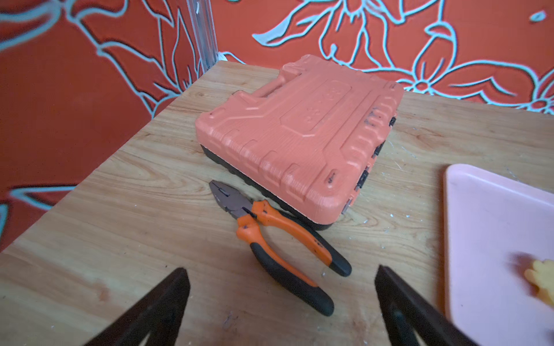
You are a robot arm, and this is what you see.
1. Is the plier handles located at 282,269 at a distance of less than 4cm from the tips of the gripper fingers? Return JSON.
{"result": false}
